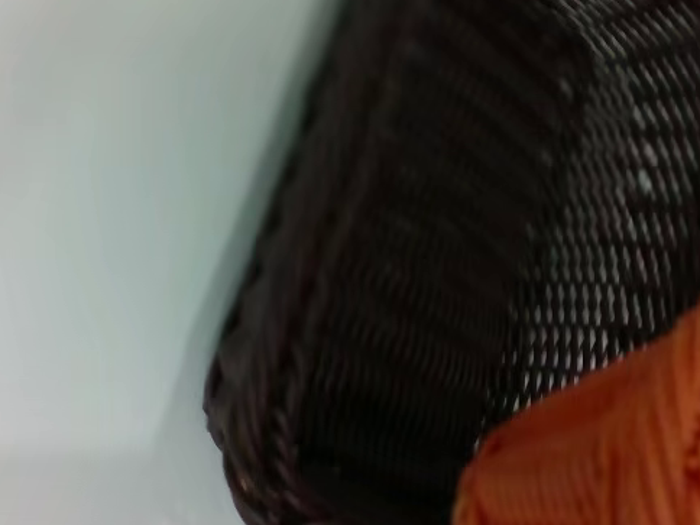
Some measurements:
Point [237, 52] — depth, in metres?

approximately 0.335 metres

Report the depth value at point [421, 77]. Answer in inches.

approximately 14.8 inches

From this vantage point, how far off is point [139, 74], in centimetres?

approximately 31.1 centimetres

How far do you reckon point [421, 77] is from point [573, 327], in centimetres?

approximately 13.4 centimetres

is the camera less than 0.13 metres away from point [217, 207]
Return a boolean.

false

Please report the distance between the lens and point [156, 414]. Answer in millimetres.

approximately 315 millimetres

